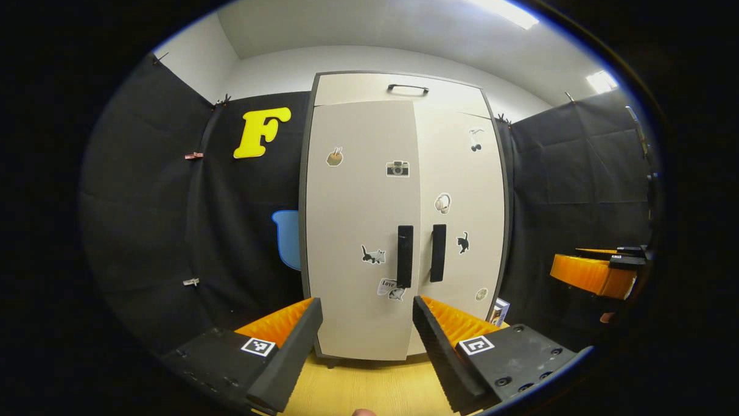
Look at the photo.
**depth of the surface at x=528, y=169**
About 897 mm.

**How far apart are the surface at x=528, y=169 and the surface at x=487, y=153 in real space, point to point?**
approx 789 mm

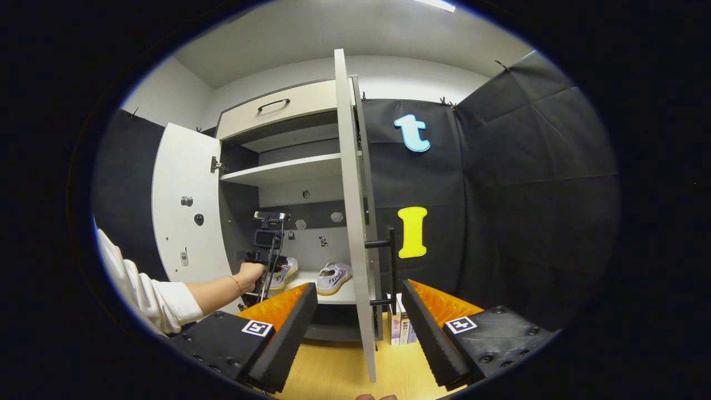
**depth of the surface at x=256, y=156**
About 730 mm.

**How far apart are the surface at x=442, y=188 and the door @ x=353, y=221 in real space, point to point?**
approx 937 mm

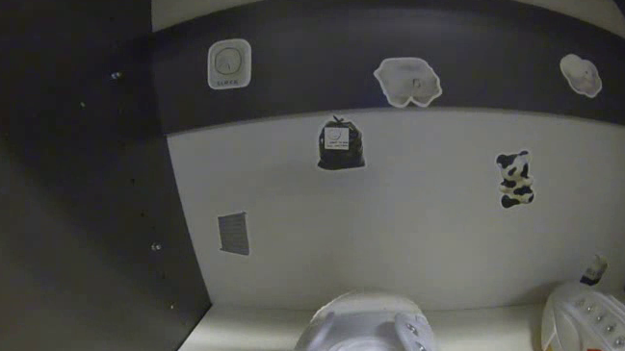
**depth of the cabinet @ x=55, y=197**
About 129 mm.

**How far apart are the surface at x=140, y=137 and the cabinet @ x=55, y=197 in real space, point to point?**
approx 95 mm

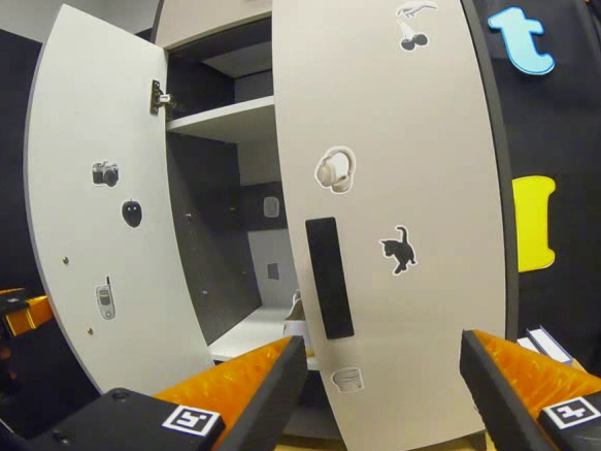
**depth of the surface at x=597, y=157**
About 693 mm.

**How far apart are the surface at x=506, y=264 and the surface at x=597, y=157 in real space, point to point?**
approx 782 mm

